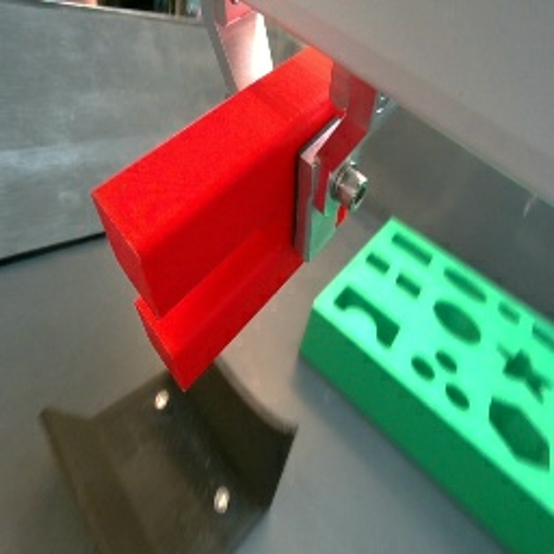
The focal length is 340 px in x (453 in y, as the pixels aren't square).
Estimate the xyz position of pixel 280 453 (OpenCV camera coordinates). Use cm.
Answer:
(0.6, 8.3, 21.0)

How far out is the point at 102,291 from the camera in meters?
0.334

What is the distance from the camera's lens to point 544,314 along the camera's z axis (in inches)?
17.87

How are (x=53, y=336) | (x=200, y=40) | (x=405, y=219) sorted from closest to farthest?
(x=53, y=336)
(x=200, y=40)
(x=405, y=219)

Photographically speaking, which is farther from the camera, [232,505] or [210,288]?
[232,505]

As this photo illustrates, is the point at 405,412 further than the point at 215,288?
Yes

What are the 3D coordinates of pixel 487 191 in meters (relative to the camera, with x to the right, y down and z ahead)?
(0.314, -0.093, 0.484)

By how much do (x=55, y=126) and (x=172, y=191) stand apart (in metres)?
0.364

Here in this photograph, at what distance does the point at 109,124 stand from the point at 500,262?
543mm

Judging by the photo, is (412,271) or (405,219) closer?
(412,271)

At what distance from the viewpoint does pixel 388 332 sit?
34.1 cm

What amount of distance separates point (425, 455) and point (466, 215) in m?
0.324

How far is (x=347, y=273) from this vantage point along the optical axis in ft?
1.203

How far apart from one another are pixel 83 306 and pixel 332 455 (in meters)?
0.249

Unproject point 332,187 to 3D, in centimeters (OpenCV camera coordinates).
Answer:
(2.0, -2.1, 10.8)

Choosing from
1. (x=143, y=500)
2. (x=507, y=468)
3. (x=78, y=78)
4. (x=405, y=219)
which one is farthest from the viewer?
(x=405, y=219)

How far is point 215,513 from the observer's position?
22.6 centimetres

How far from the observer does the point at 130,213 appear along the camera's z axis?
0.082 meters

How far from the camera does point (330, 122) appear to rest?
0.108 metres

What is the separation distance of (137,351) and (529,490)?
32.1 centimetres

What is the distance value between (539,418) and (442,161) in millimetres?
318

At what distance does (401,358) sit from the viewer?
0.302 metres

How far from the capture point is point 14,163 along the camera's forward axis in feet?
1.098
